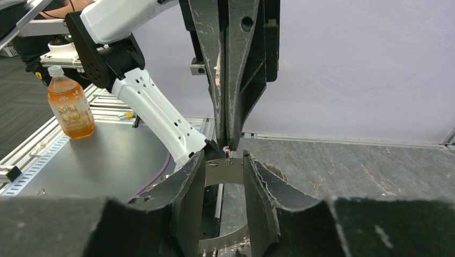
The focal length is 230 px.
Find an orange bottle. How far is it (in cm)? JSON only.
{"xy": [70, 106], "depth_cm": 61.0}
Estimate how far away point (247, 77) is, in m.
0.168
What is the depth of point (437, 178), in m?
0.589
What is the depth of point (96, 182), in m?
0.553
